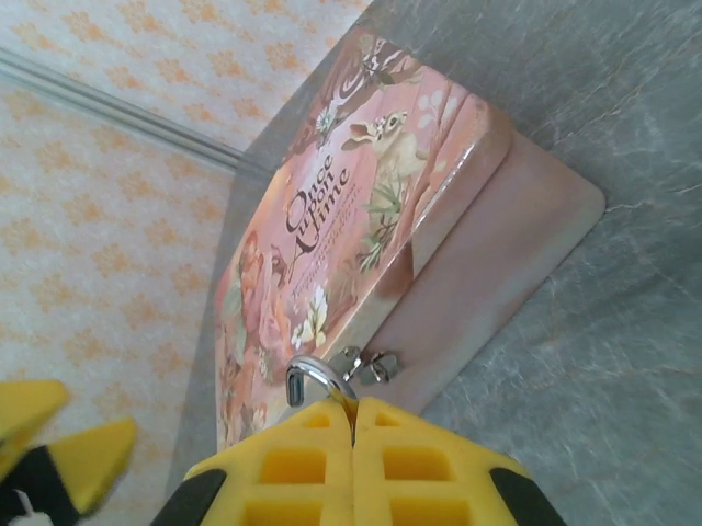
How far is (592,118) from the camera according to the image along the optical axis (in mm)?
209

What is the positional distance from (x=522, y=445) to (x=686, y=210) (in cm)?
11.9

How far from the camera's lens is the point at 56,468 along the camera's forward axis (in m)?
0.295

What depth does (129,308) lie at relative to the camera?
70.1cm

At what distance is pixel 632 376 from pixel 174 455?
658mm

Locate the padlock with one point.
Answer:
(308, 380)

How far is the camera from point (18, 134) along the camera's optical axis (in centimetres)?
67.1

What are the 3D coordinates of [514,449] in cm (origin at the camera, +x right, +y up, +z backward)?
(7.3, -8.7, -19.4)

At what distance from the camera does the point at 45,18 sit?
0.603 m

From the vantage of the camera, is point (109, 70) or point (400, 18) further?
point (109, 70)

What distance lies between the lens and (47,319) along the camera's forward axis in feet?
2.082

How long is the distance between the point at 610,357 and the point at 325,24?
1.785 ft

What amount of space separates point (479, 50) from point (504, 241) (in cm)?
18.5

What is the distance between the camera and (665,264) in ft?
0.541

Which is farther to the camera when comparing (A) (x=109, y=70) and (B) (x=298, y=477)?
(A) (x=109, y=70)

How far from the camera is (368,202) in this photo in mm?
196

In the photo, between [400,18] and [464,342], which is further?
[400,18]

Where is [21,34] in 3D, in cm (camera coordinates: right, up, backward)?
(-50.0, 33.7, -63.7)
